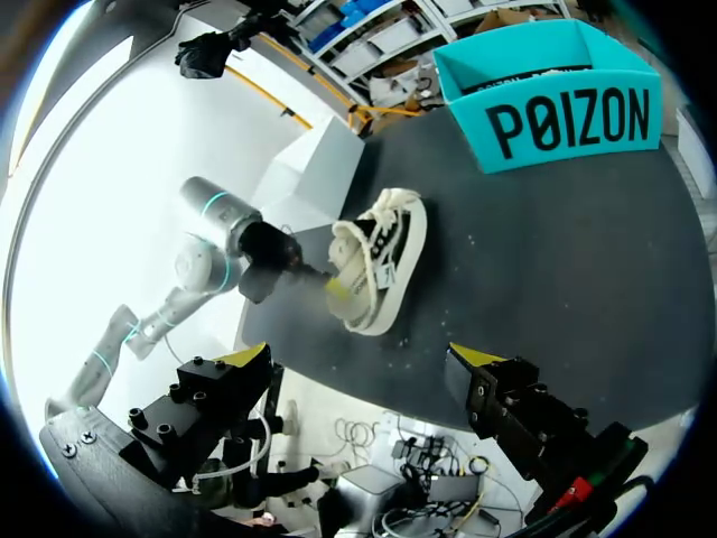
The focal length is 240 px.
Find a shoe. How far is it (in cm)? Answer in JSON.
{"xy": [374, 251], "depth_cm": 33.5}
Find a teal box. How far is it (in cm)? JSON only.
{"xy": [499, 123], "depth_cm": 24.4}
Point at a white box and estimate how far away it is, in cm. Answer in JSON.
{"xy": [356, 64], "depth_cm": 163.7}
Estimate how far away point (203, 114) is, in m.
1.25
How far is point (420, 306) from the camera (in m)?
0.34
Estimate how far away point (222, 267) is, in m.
0.37
